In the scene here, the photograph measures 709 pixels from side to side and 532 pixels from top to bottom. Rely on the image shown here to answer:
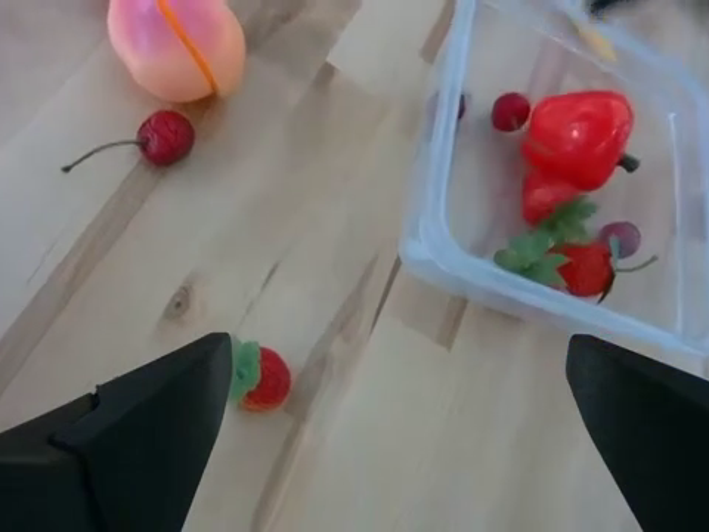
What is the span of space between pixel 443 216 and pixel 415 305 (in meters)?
0.073

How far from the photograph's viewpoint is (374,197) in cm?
25.4

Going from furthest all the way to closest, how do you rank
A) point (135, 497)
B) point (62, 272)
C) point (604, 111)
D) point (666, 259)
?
point (666, 259)
point (604, 111)
point (62, 272)
point (135, 497)

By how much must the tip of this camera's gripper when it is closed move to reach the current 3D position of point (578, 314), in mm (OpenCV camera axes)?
(81, -1, 85)

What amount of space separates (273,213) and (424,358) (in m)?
0.104

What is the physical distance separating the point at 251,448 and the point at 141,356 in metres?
0.059

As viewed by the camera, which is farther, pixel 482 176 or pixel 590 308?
pixel 482 176

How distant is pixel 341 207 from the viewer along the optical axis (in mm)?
245

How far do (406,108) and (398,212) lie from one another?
0.066 meters

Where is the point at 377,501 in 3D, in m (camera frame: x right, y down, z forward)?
(0.010, 0.106, 0.214)

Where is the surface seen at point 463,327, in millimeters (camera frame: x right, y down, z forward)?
(58, 33, 253)

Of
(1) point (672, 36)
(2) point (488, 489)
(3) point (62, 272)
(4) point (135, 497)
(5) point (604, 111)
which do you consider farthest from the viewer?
(1) point (672, 36)

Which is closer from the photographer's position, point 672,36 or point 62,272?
point 62,272

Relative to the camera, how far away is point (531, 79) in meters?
0.324

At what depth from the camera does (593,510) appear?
0.834 feet

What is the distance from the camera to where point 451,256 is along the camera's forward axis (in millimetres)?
183

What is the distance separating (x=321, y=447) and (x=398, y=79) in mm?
206

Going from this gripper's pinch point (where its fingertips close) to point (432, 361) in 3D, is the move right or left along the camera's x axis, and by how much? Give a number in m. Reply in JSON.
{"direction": "right", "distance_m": 0.028}

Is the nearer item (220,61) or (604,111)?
(220,61)

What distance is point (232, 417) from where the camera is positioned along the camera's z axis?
201 millimetres

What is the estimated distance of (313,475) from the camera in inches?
8.14

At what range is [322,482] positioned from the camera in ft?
0.681

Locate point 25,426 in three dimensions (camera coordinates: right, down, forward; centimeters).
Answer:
(-4.4, 2.2, 6.4)

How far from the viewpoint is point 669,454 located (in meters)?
0.076

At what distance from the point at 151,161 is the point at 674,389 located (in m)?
0.211

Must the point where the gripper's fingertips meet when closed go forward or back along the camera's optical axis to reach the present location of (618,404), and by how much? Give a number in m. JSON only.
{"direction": "back", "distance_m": 0.021}

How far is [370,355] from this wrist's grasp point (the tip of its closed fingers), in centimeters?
12.3
